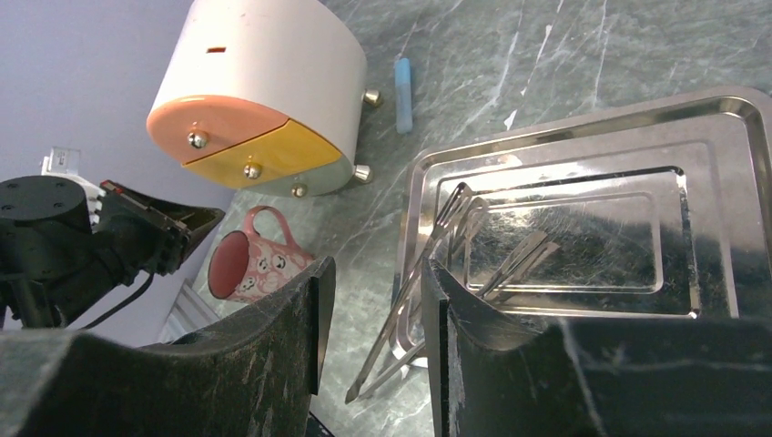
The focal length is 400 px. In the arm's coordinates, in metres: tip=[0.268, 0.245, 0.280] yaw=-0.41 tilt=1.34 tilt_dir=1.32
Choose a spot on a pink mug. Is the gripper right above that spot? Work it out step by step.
Pink mug: pixel (256, 263)
Spot straight below the gripper: (563, 339)
Offset right in the picture ≈ -0.314 m
Offset up in the picture ≈ 0.100 m
Picture right, in the arm's axes = (cos(yaw), sin(yaw)) = (cos(-0.41), sin(-0.41)) = (0.917, -0.399)
Picture up, in the arm's axes = (-sin(yaw), cos(yaw)) = (0.399, 0.917)
Move = offset right · picture right + offset up · picture up = -0.314 · (0.917, -0.399) + 0.100 · (0.399, 0.917) = (-0.248, 0.217) m
Goal = tip + move = (0.268, 0.245) + (-0.248, 0.217) = (0.020, 0.462) m
Distance to move = √((-0.248)² + 0.217²) = 0.330 m
Lined up (within 0.02 m)? 0.330 ≥ 0.02, so no
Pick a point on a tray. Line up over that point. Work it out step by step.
Tray: pixel (636, 179)
Spot straight below the gripper: (563, 339)
Offset right in the picture ≈ 0.088 m
Offset up in the picture ≈ 0.132 m
Picture right, in the arm's axes = (cos(yaw), sin(yaw)) = (cos(-0.41), sin(-0.41)) = (0.917, -0.399)
Picture up, in the arm's axes = (-sin(yaw), cos(yaw)) = (0.399, 0.917)
Move = offset right · picture right + offset up · picture up = 0.088 · (0.917, -0.399) + 0.132 · (0.399, 0.917) = (0.133, 0.086) m
Goal = tip + move = (0.268, 0.245) + (0.133, 0.086) = (0.401, 0.331) m
Distance to move = √(0.133² + 0.086²) = 0.158 m
Lined up to begin with (within 0.02 m)? 0.158 ≥ 0.02, so no
